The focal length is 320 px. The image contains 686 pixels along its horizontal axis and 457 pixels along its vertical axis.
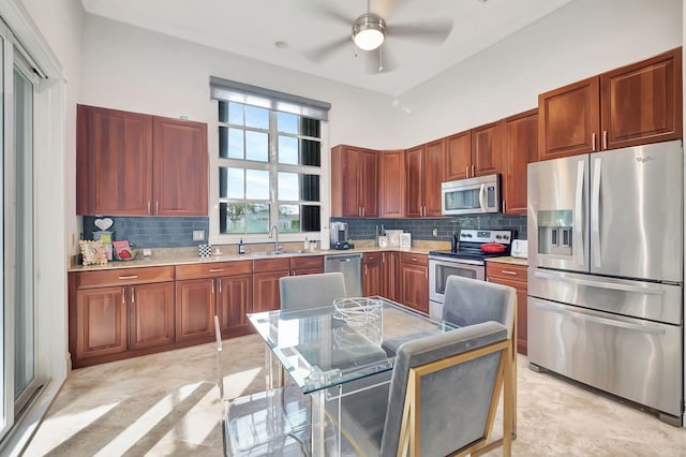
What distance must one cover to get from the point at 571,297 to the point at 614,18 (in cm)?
264

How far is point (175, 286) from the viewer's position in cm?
317

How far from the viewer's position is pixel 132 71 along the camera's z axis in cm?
352

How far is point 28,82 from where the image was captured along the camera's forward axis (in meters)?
2.33

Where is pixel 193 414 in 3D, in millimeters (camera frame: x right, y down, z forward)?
(-1009, 1254, 2125)

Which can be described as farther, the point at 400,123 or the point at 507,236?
the point at 400,123

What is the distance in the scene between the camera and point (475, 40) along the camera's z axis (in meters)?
3.94

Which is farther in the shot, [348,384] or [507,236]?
[507,236]

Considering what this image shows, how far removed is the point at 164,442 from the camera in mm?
1854

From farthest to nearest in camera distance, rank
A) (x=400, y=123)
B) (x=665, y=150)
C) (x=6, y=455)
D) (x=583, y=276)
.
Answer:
(x=400, y=123)
(x=583, y=276)
(x=665, y=150)
(x=6, y=455)

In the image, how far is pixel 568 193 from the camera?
2518mm

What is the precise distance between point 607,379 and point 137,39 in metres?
5.47

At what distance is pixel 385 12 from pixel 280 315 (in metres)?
2.47

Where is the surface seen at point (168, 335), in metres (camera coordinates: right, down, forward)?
(-1.74, 1.06, 3.14)

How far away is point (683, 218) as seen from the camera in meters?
1.97

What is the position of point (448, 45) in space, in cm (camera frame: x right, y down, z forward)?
(135, -233, 402)

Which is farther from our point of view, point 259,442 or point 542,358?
point 542,358

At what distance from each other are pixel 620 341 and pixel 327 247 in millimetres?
3379

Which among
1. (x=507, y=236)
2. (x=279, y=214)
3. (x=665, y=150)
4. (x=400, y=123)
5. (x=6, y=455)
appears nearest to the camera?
(x=6, y=455)

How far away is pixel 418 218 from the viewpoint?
15.9 ft

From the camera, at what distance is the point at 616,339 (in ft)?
7.37

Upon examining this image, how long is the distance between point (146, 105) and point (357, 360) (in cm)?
373

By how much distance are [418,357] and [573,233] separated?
7.14 ft
